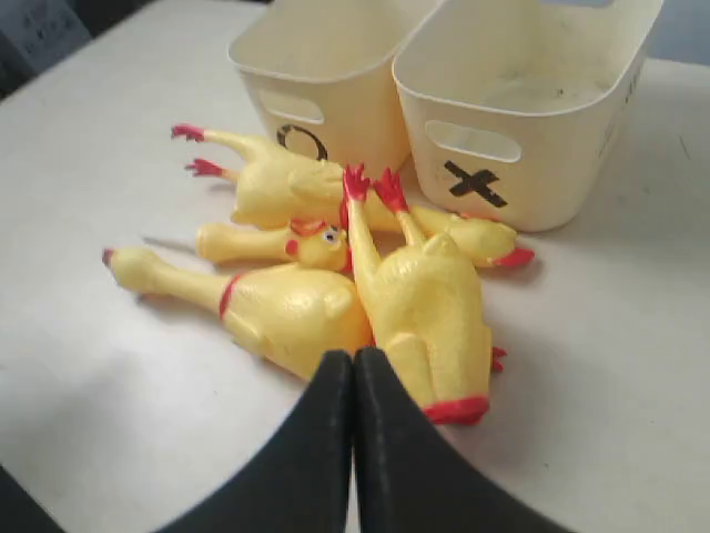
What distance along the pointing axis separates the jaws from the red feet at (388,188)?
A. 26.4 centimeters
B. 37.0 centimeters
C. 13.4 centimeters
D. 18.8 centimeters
B.
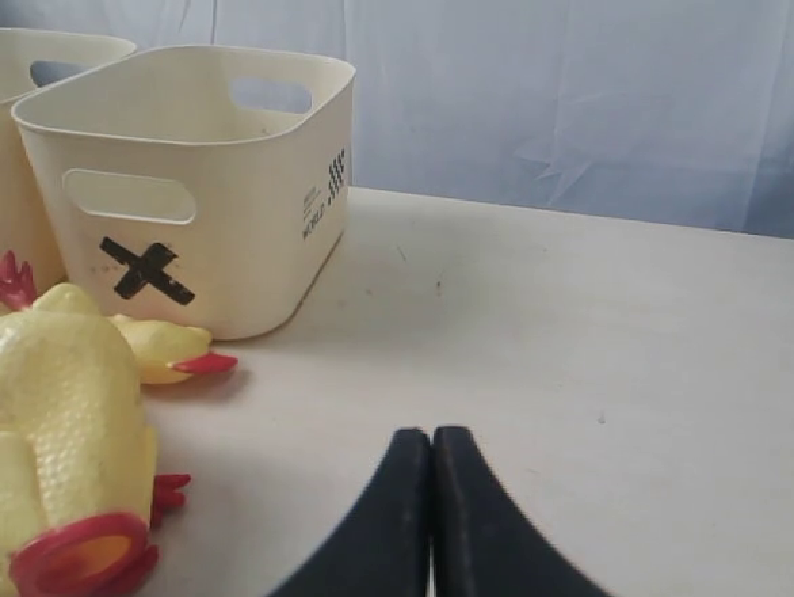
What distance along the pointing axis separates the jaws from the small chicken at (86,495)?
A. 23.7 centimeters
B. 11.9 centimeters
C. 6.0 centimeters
B.
